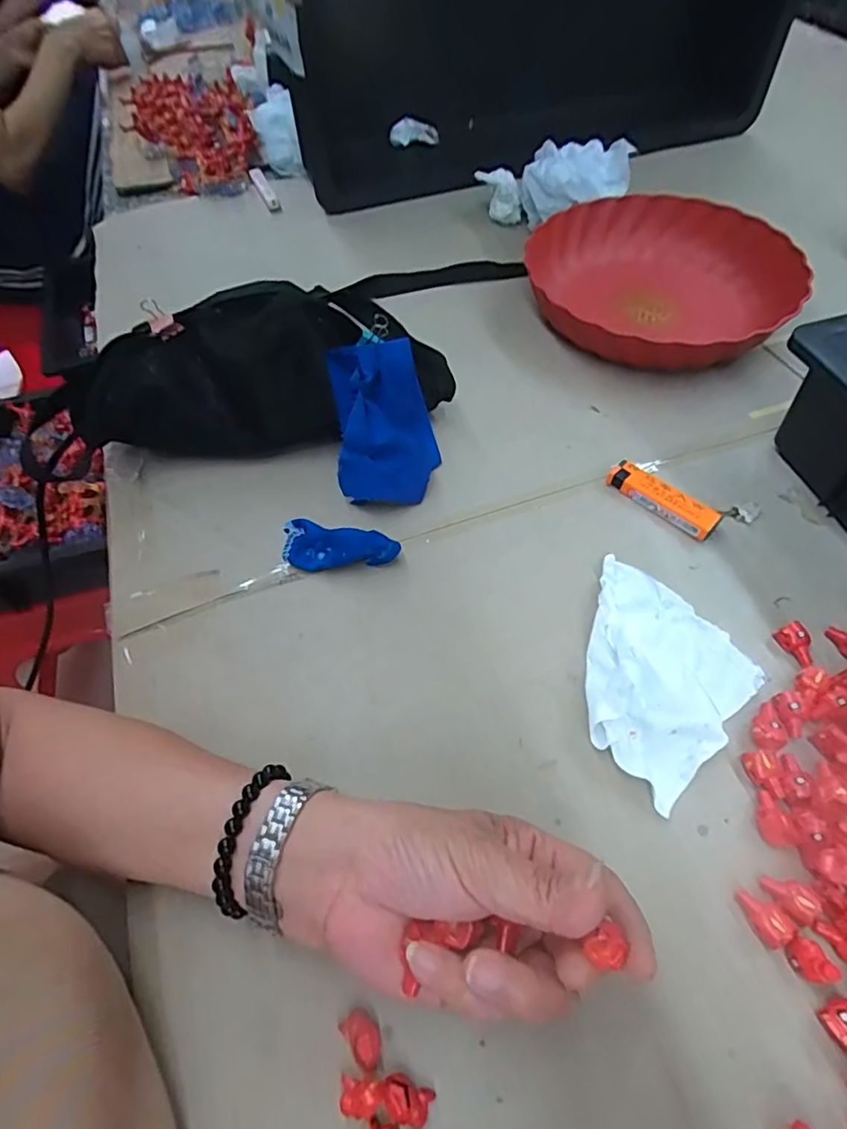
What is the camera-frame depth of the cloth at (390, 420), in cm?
42.6
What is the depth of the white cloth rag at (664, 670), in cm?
33.6
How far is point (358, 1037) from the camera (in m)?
0.25
